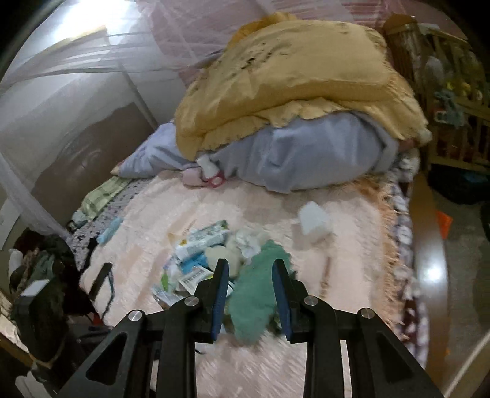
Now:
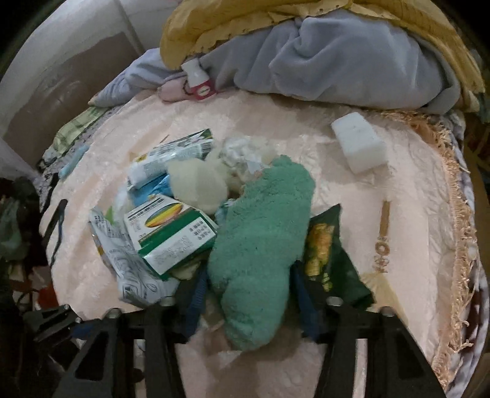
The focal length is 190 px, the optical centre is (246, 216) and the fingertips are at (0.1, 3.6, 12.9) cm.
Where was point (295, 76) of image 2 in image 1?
[273, 179]
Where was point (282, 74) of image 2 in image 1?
[266, 178]
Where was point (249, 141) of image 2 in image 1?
[250, 231]
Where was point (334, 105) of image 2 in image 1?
[306, 190]
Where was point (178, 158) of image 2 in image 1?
[209, 244]
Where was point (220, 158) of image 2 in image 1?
[234, 244]
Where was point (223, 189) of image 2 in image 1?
[238, 263]
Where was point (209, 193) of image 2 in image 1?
[230, 267]
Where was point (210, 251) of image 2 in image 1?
[230, 297]
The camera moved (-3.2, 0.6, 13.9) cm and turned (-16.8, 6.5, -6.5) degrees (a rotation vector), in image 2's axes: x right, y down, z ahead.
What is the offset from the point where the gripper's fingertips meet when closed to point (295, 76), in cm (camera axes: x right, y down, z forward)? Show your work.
Same point in image 1: (273, 179)
Lens distortion: too large to triangulate
Depth ≈ 17.1 cm
Right of the camera ≈ 5.7 cm
Down from the camera ≈ -16.5 cm
Offset = (right, down, depth) − fingertips = (5.7, -16.5, 17.1) − (0.1, 3.6, 12.9) = (5.6, -20.1, 4.2) cm
Between the fingers? no
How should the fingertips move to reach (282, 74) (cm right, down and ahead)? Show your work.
Same point in image 1: (266, 178)
Lens distortion: too large to triangulate
Depth ≈ 18.0 cm
Right of the camera ≈ 4.4 cm
Down from the camera ≈ -17.5 cm
Offset = (right, down, depth) − fingertips = (4.4, -17.5, 18.0) − (0.1, 3.6, 12.9) = (4.3, -21.1, 5.1) cm
Between the fingers? no
